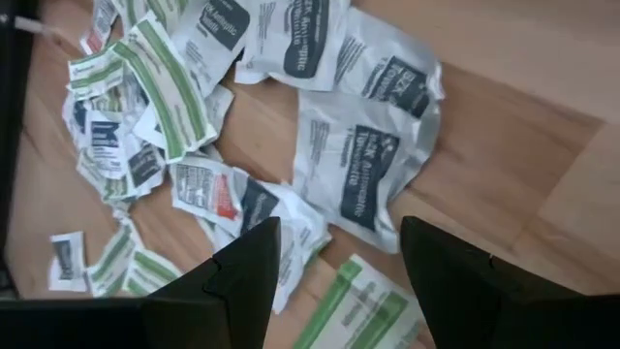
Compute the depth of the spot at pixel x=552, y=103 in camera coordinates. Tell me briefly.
Roughly 8.7cm from the viewpoint.
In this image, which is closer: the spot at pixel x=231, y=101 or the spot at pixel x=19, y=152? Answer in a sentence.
I'd say the spot at pixel x=231, y=101.
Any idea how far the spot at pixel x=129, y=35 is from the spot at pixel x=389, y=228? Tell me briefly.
About 17.7cm.
